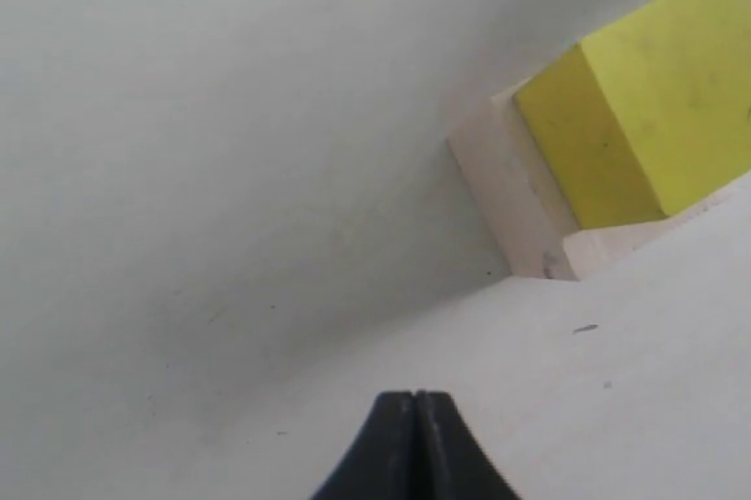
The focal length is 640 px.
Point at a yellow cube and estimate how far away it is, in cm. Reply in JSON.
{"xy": [680, 96], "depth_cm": 19.2}
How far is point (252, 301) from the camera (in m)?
0.307
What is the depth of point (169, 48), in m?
0.298
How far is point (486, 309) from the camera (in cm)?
32.6
